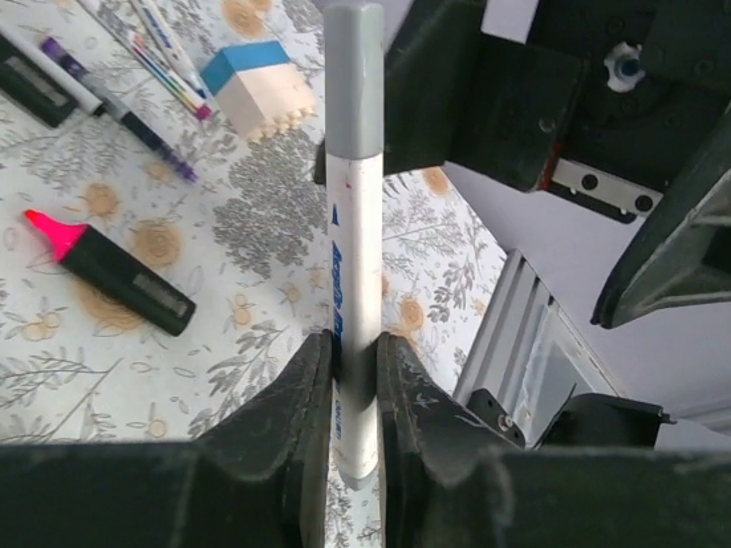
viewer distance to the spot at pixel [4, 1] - 0.33 meters
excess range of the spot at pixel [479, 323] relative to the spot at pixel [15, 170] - 0.25 meters
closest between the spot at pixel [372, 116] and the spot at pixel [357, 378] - the spot at pixel [372, 116]
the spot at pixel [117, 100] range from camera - 0.35 meters
